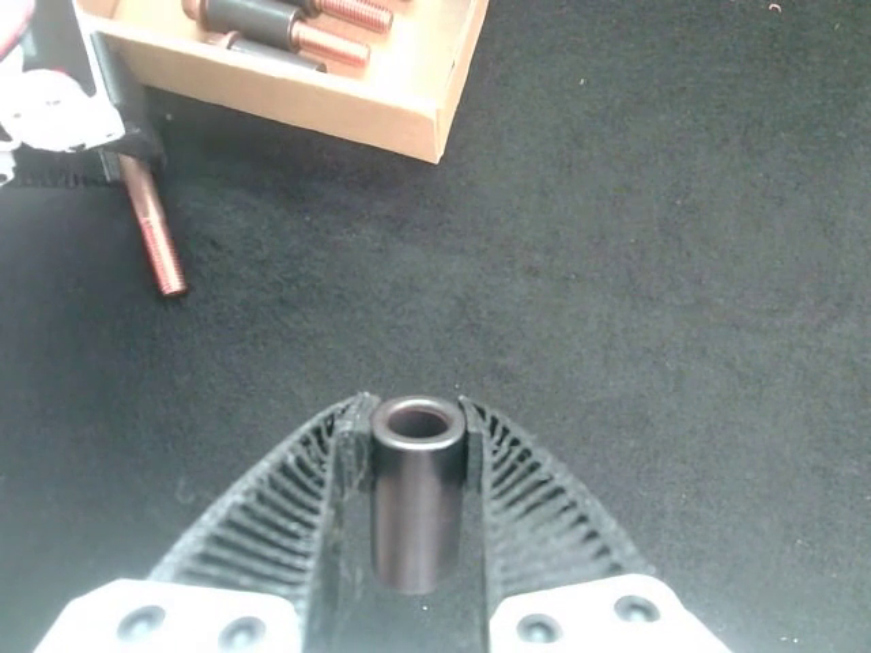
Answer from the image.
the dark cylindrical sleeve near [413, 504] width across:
1.8 cm
